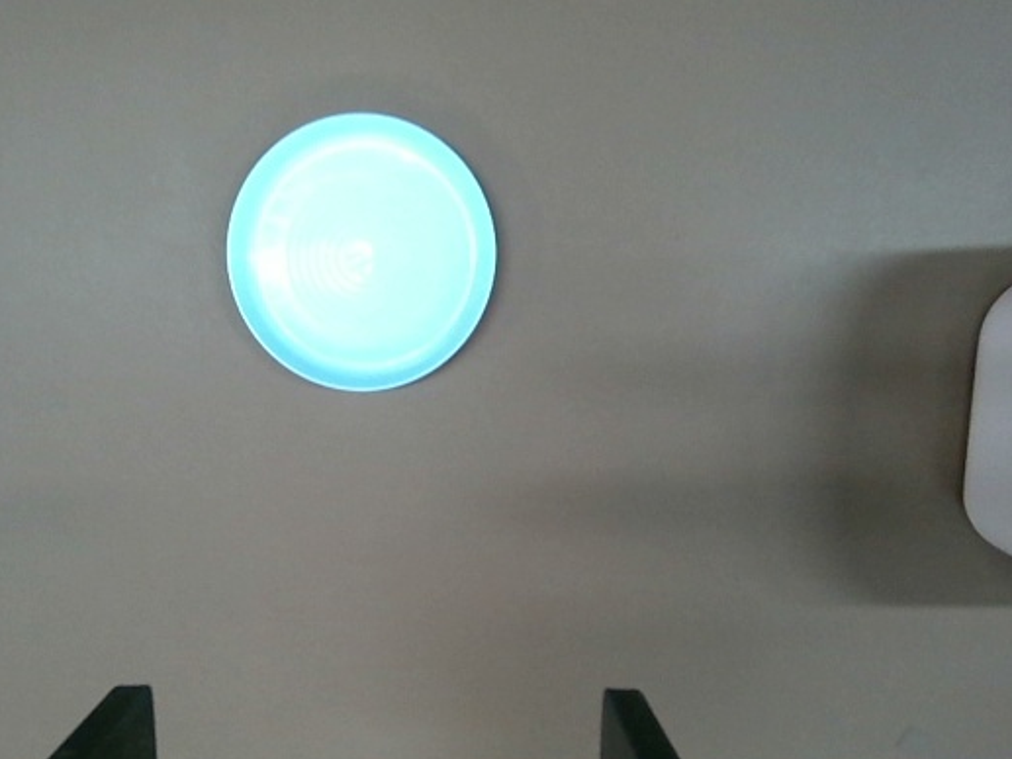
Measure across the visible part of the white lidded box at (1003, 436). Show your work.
Physical size ~ 17.3 cm
Edges: (1003, 294), (1003, 552)
Apparent size = 552 - 294 = 258 px
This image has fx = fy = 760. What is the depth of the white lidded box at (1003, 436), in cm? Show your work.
Depth = focal length * physical size / apparent size = 760 * 17.3 / 258 = 51.0 cm
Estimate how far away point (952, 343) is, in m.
0.527
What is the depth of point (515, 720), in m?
0.593
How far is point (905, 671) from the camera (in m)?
0.570
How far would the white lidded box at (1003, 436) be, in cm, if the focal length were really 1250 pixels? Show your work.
Depth = focal length * physical size / apparent size = 1250 * 17.3 / 258 = 83.8 cm
